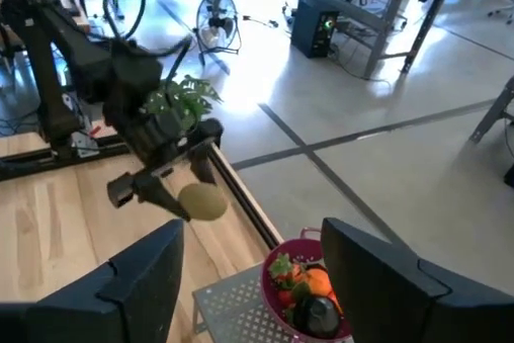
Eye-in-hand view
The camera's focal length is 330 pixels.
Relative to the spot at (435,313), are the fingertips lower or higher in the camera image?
higher
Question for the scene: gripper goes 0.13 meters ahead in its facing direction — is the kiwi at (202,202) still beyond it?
yes
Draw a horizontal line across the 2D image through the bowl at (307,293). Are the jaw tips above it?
yes
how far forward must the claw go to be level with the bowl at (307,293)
26.7 centimeters
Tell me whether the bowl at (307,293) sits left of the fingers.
no
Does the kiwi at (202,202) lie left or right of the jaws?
left
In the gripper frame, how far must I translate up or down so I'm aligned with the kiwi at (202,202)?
12.4 centimeters down
